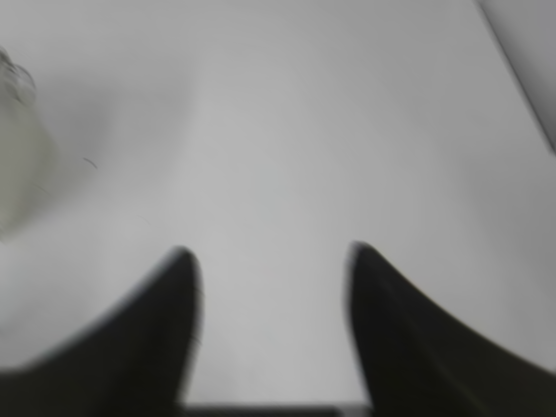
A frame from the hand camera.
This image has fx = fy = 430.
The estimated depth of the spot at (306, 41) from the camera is 54.8 centimeters.
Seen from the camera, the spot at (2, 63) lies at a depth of 33.1 centimeters.
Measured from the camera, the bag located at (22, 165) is 36.1 centimeters away.
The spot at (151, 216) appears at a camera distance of 40.0 centimeters.
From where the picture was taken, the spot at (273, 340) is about 33.8 centimeters away.
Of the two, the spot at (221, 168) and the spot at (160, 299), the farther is the spot at (221, 168).
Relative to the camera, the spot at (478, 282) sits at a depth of 36.6 centimeters.
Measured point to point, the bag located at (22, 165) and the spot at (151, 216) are 11.3 centimeters apart.
